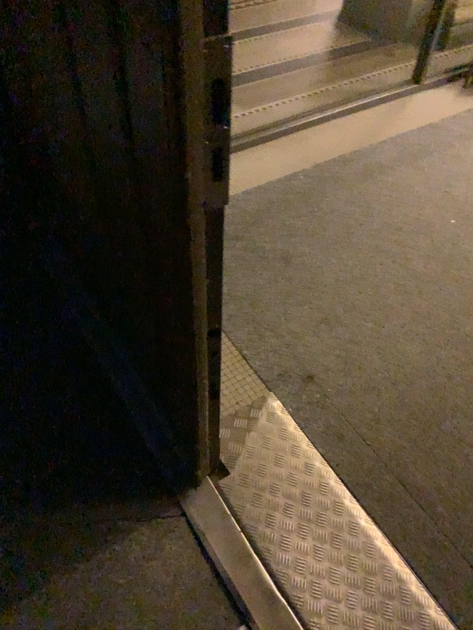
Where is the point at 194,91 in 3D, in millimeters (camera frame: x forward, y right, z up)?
(553, -43, 231)

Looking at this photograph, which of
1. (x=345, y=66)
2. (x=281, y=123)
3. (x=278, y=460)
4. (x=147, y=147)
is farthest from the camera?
(x=345, y=66)

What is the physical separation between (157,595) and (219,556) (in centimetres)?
16

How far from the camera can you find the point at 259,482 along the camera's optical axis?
1392mm

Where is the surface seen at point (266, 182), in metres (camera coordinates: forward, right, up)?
(2.33, 0.14, 0.56)

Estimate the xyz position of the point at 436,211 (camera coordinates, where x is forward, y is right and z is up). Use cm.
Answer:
(223, 86, 41)

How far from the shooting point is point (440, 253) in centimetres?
206

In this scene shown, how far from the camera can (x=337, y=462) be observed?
1.46 meters

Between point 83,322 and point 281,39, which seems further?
point 281,39

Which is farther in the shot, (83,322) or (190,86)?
(83,322)

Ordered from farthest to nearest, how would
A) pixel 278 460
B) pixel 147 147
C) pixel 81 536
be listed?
pixel 278 460
pixel 81 536
pixel 147 147

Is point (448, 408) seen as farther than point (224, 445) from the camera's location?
Yes

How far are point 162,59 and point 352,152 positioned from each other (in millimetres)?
2140

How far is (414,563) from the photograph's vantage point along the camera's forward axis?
1.31 meters

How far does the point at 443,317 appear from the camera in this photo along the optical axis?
72.6 inches

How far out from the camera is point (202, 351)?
95 centimetres

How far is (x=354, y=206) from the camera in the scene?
2240 mm

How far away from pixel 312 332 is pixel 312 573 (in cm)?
77

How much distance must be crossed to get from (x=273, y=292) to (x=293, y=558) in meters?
0.91

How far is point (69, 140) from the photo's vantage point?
1075mm

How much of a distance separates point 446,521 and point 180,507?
700 mm

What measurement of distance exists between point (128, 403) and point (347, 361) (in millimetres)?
709

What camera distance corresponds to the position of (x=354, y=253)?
2045mm
